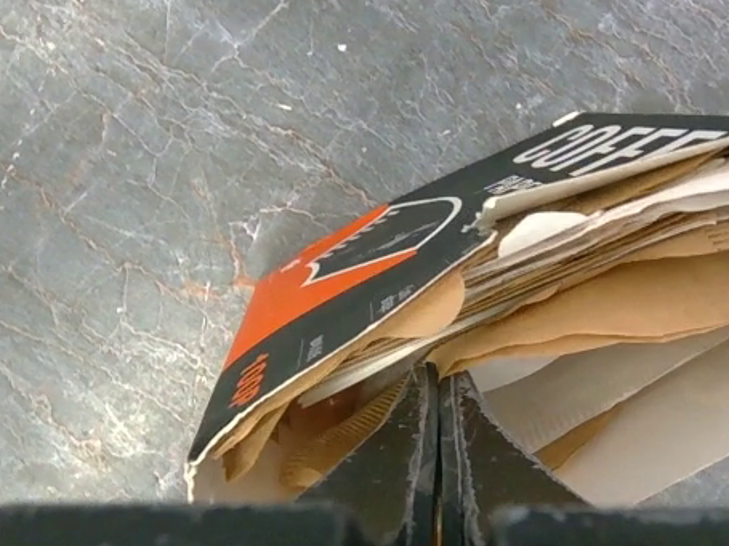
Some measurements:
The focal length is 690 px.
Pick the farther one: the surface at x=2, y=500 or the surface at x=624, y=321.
The surface at x=2, y=500.
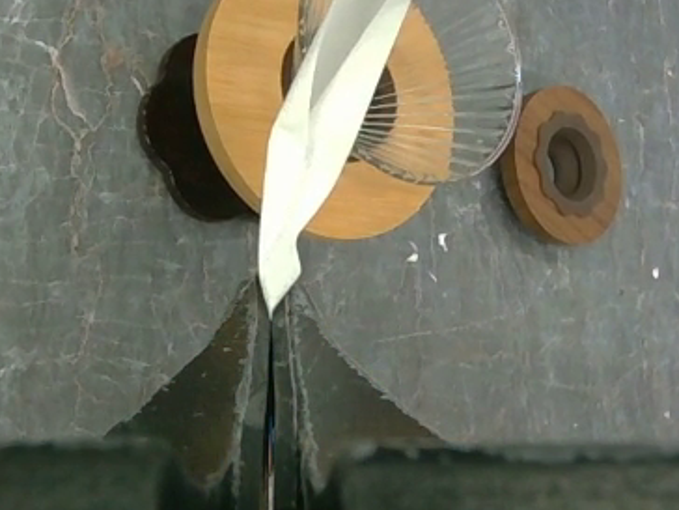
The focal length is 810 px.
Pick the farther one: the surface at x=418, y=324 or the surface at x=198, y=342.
The surface at x=418, y=324.
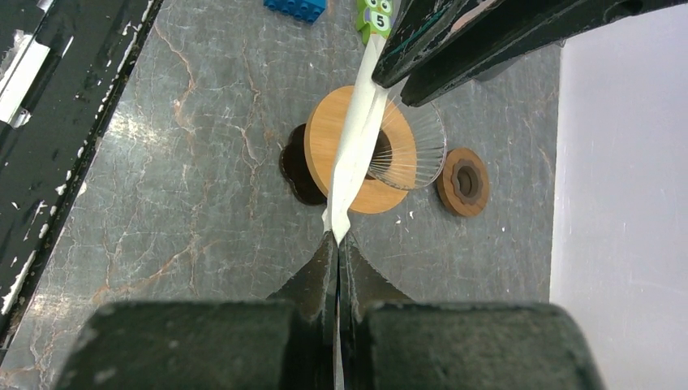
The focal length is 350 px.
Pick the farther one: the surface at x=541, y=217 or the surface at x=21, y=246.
The surface at x=541, y=217.
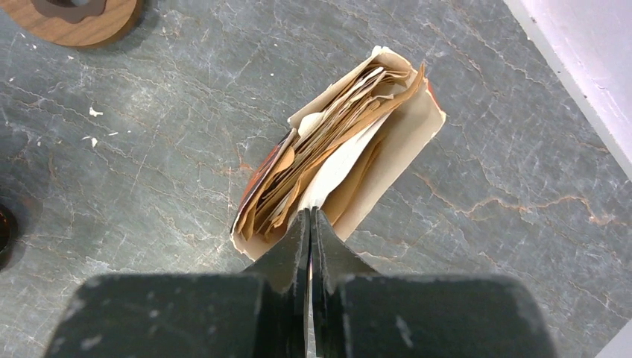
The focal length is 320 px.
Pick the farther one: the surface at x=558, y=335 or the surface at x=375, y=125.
The surface at x=558, y=335.
